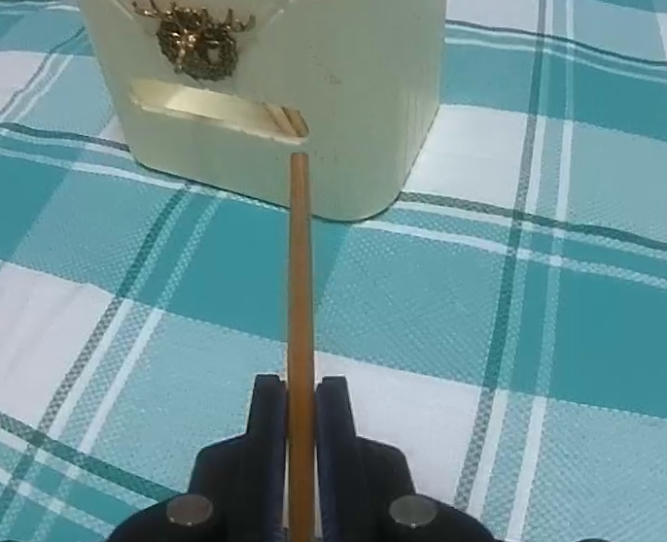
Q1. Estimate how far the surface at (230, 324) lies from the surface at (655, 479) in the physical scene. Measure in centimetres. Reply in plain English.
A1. Straight-line distance, the surface at (655, 479) to the surface at (230, 324): 19.1 cm.

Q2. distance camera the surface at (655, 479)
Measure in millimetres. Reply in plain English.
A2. The distance from the camera to the surface at (655, 479) is 203 mm.

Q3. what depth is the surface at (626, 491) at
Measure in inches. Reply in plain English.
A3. The camera is separated from the surface at (626, 491) by 7.9 in.

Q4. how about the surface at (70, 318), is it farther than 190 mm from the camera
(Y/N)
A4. Y.

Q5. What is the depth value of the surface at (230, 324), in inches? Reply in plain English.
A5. From where the picture was taken, the surface at (230, 324) is about 10.1 in away.

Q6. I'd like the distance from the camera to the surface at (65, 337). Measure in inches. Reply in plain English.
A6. The range from the camera to the surface at (65, 337) is 10.0 in.

